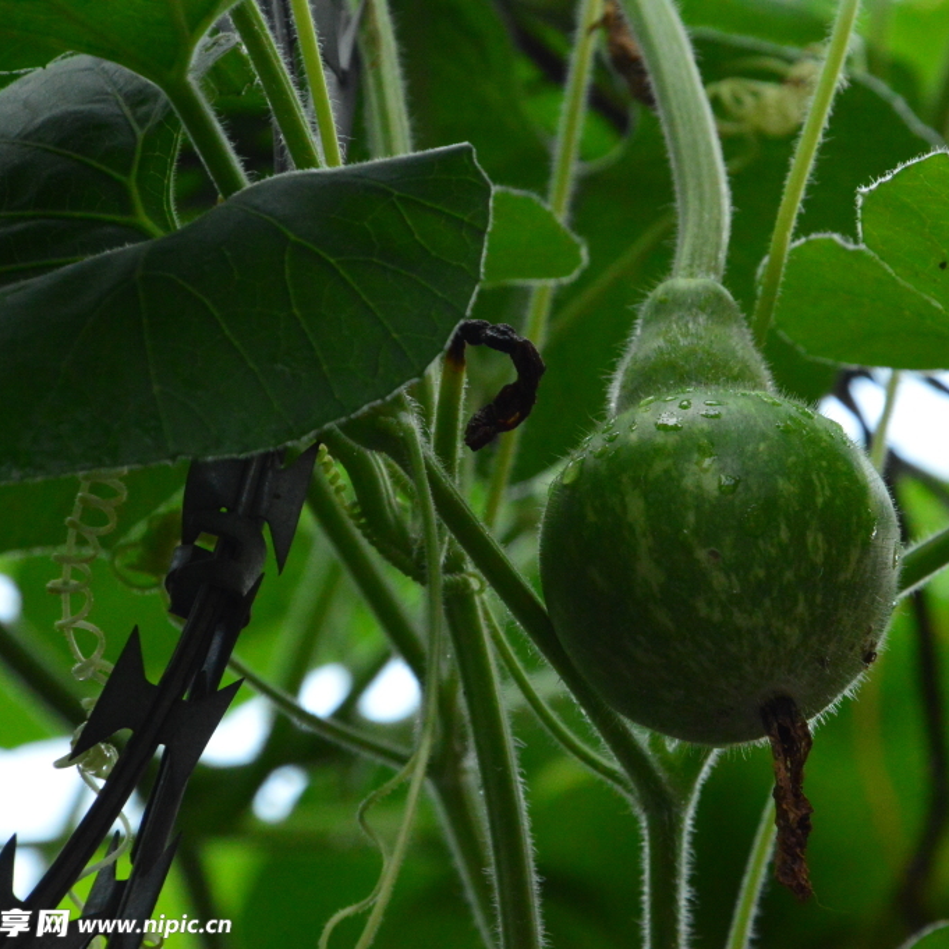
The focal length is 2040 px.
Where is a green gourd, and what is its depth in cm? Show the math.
Pixel: (716, 535)
Opposite edges: (677, 279), (743, 740)
Span in the image = √((743 - 677)² + (740 - 279)²) = 466 px
Real span ≈ 10.0 cm
Distance from the camera = focal length × real span / span in the image = 2040 × 10.0 / 466 = 43.8 cm
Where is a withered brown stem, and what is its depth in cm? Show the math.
Pixel: (789, 792)
Opposite edges: (783, 696), (800, 900)
Span in the image = √((800 - 783)² + (900 - 696)²) = 205 px
Real span ≈ 4.4 cm
Distance from the camera = focal length × real span / span in the image = 2040 × 4.4 / 205 = 43.8 cm
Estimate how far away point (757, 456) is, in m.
0.44
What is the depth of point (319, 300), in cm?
44.4
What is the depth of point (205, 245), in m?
0.45
